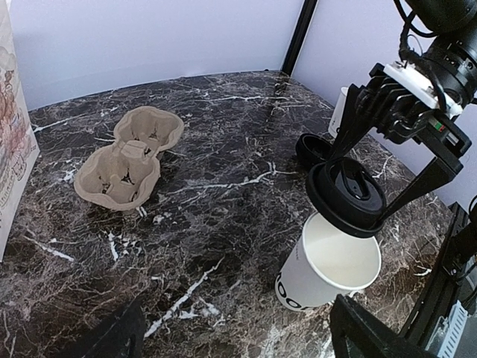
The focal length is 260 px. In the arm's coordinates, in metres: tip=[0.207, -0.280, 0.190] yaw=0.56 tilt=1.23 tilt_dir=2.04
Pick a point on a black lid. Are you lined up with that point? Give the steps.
Black lid: pixel (343, 192)
Where the gripper would land if lowered vertically: (195, 357)
Error right in the picture: about 0.099 m
Error up in the picture: about 0.108 m
Picture right, in the arm's axes = (cos(yaw), sin(yaw)) = (cos(0.56), sin(0.56)) = (0.847, 0.531)
Picture up, in the arm's axes = (-sin(yaw), cos(yaw)) = (-0.531, 0.847)
Move = error right * picture right + error up * picture up = 0.099 * (0.847, 0.531) + 0.108 * (-0.531, 0.847) = (0.027, 0.144) m
New position = tip + move = (0.207, -0.280) + (0.027, 0.144) = (0.234, -0.136) m
Distance to move = sqrt(0.027^2 + 0.144^2) = 0.147 m
Lined up (within 0.02 m)? 0.147 >= 0.02, so no
